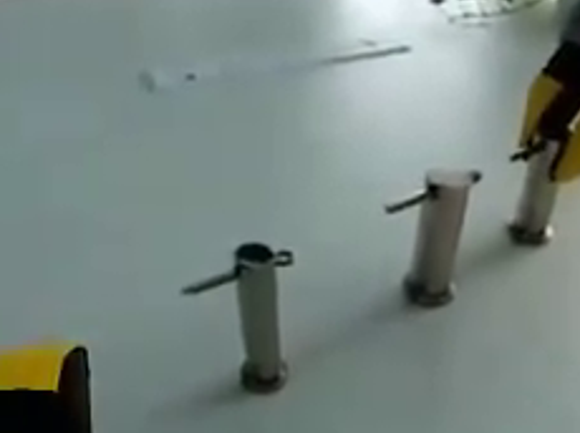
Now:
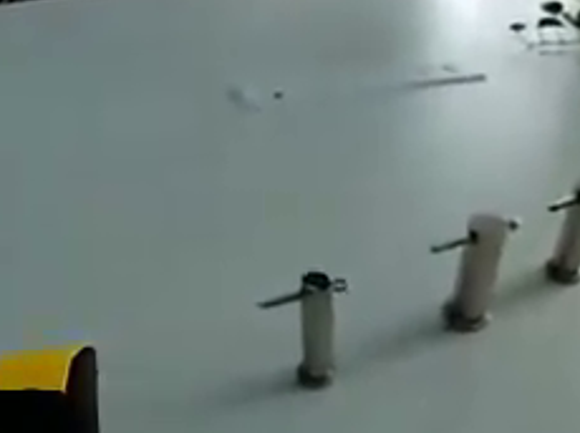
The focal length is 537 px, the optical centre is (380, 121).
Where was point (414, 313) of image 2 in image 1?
[366, 296]
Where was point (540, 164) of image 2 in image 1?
[481, 126]
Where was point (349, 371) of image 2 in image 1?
[300, 367]
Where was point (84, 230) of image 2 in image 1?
out of view
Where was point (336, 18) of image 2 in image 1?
[250, 1]
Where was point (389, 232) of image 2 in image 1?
[327, 207]
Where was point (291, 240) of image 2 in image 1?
[217, 224]
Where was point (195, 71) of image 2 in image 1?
[102, 60]
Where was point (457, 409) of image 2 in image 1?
[439, 397]
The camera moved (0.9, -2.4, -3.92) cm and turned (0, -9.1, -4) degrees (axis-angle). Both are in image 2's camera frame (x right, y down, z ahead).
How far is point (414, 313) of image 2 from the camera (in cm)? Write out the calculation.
In image 1: (366, 296)
Lens distortion: too large to triangulate
Estimated depth ≈ 28.1 cm
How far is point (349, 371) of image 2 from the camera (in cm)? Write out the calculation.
In image 1: (300, 367)
Lens distortion: too large to triangulate
Estimated depth ≈ 24.0 cm
